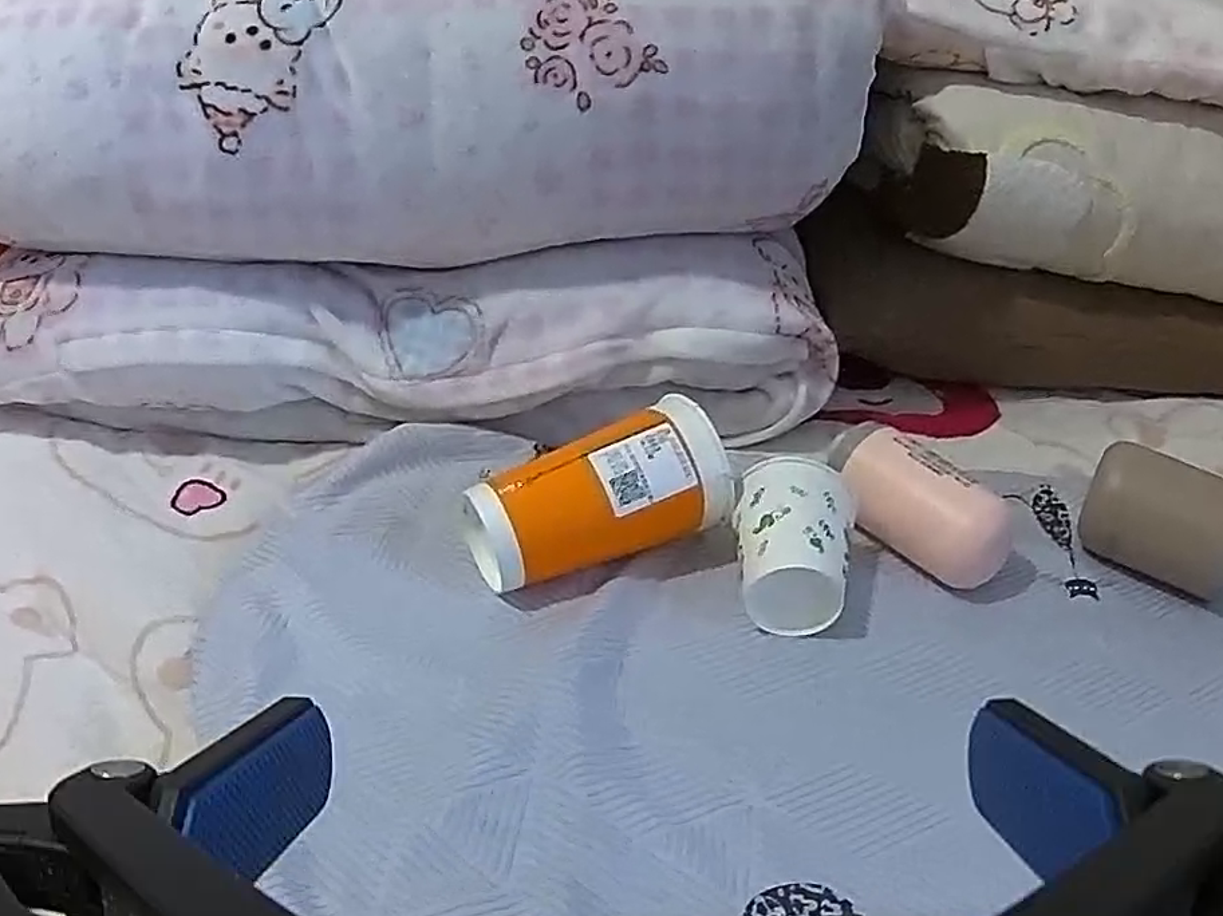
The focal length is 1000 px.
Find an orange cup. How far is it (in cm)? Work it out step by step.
Location: (653, 478)
Endpoints: (571, 441), (623, 556)
Size in pixels = √((623 - 571)² + (556 - 441)²) = 126 px
Actual size ≈ 6.8 cm
Distance = focal length · actual size / size in pixels = 1000 · 6.8 / 126 = 54.0 cm
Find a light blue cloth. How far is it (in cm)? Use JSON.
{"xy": [586, 774], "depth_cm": 43.6}
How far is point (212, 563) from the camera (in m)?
0.558
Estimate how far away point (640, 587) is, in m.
0.550
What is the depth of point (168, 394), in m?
0.616
